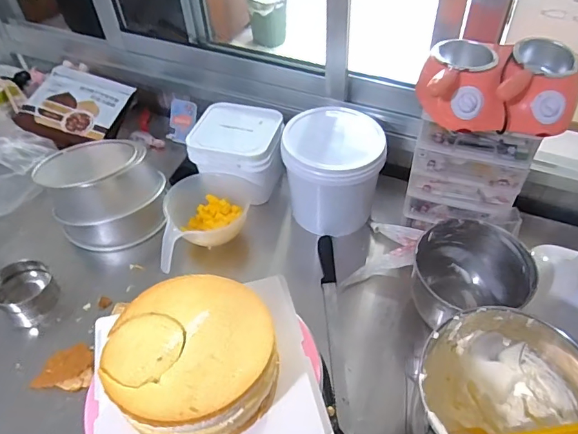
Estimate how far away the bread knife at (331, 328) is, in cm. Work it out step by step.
Edges: (323, 235), (340, 400)
Physical size across the line of sight ≈ 30.1 cm
Size in the image = sqrt((340 - 323)^2 + (400 - 235)^2) = 166 px
Focal length ≈ 450 px
Distance from the camera = focal length * physical size / size in the image = 450 * 30.1 / 166 = 81.6 cm
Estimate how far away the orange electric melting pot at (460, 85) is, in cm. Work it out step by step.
Edges: (460, 38), (460, 131)
Physical size across the line of sight ≈ 14.5 cm
Size in the image = 131 - 38 = 93 px
Distance from the camera = focal length * physical size / size in the image = 450 * 14.5 / 93 = 70.2 cm
